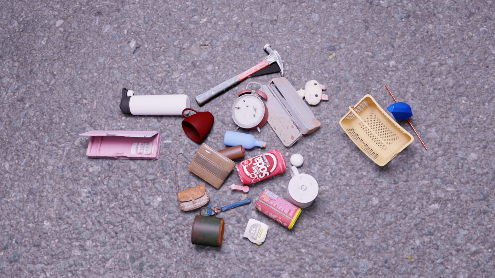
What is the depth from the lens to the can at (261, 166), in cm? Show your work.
Edge pixels: (238, 175), (284, 158)
True size across the view ≈ 14.7 cm
Size in pixels = √((284 − 238)² + (175 − 158)²) = 49 px
Focal length ≈ 350 px
Distance = focal length × true size / size in pixels = 350 × 14.7 / 49 = 105.0 cm
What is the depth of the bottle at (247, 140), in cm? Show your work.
Edge pixels: (224, 137), (266, 144)
True size across the view ≈ 13.4 cm
Size in pixels = √((266 − 224)² + (144 − 137)²) = 43 px
Distance = focal length × true size / size in pixels = 350 × 13.4 / 43 = 109.1 cm
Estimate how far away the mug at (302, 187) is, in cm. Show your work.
Edge pixels: (296, 167), (296, 205)
True size across the view ≈ 11.3 cm
Size in pixels = 205 − 167 = 38 px
Distance = focal length × true size / size in pixels = 350 × 11.3 / 38 = 104.1 cm
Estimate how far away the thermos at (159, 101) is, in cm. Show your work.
Edge pixels: (120, 100), (189, 107)
True size across the view ≈ 23.2 cm
Size in pixels = √((189 − 120)² + (107 − 100)²) = 69 px
Distance = focal length × true size / size in pixels = 350 × 23.2 / 69 = 117.7 cm
